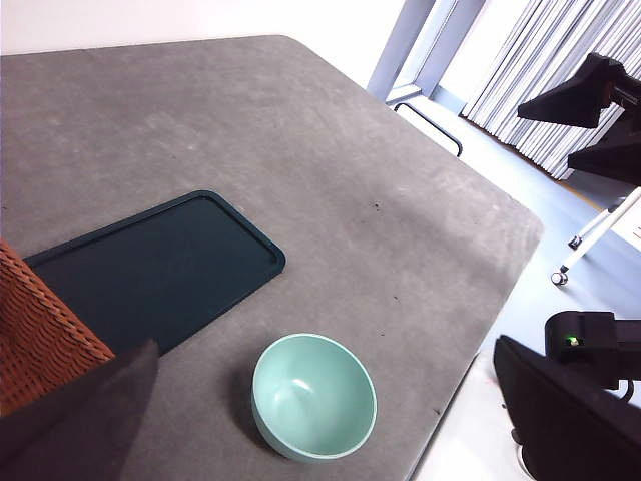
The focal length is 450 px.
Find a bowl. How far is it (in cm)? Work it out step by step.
Pixel: (312, 398)
Edges: (313, 334), (313, 461)
Size in pixels = 461 − 334 = 127 px
Actual size ≈ 12.1 cm
Depth = focal length × actual size ÷ size in pixels = 450 × 12.1 ÷ 127 = 42.9 cm
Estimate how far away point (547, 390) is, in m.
0.096
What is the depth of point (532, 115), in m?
0.438
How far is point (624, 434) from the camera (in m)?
0.075
